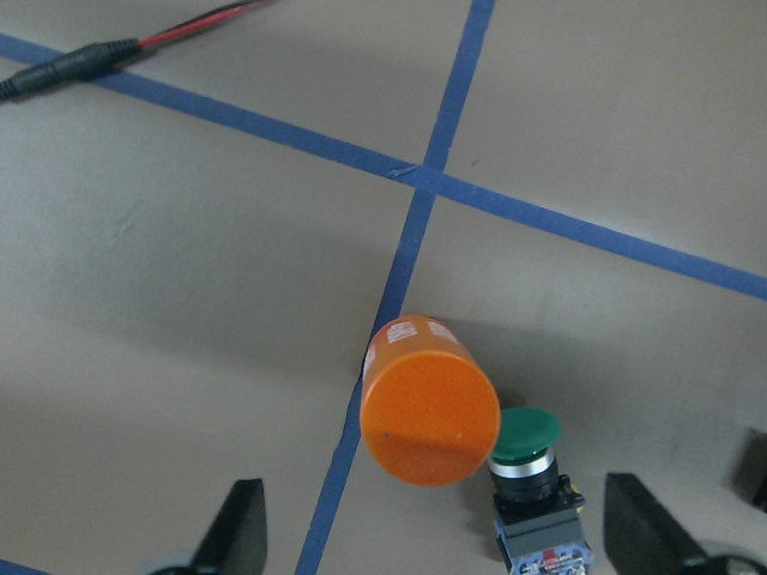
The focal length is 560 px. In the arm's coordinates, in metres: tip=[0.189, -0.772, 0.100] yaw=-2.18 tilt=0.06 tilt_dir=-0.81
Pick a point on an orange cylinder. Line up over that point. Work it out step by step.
Orange cylinder: at (429, 410)
Spot straight below the gripper: (424, 461)
Error right in the image ≈ 0.002 m
Error up in the image ≈ 0.018 m
Image right, in the arm's axes = (cos(yaw), sin(yaw)) = (cos(-2.18), sin(-2.18)) = (-0.572, -0.820)
Image up, in the arm's axes = (-sin(yaw), cos(yaw)) = (0.820, -0.572)
Move = error right × image right + error up × image up = 0.002 × (-0.572, -0.820) + 0.018 × (0.820, -0.572) = (0.014, -0.012) m
Goal = tip + move = (0.189, -0.772) + (0.014, -0.012) = (0.203, -0.784) m
Distance to move = √(0.014² + (-0.012)²) = 0.018 m
Lined up to begin with (within 0.02 m)? 0.018 < 0.02, so yes
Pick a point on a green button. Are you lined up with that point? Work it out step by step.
Green button: at (531, 430)
Spot straight below the gripper: (424, 461)
Error right in the image ≈ 0.049 m
Error up in the image ≈ -0.007 m (as if seen from straight overhead; perspective puts the point's pixel above the landing spot)
Image right, in the arm's axes = (cos(yaw), sin(yaw)) = (cos(-2.18), sin(-2.18)) = (-0.572, -0.820)
Image up, in the arm's axes = (-sin(yaw), cos(yaw)) = (0.820, -0.572)
Move = error right × image right + error up × image up = 0.049 × (-0.572, -0.820) + (-0.007) × (0.820, -0.572) = (-0.034, -0.036) m
Goal = tip + move = (0.189, -0.772) + (-0.034, -0.036) = (0.155, -0.808) m
Distance to move = √((-0.034)² + (-0.036)²) = 0.050 m
Lined up (within 0.02 m)? 0.050 ≥ 0.02, so no
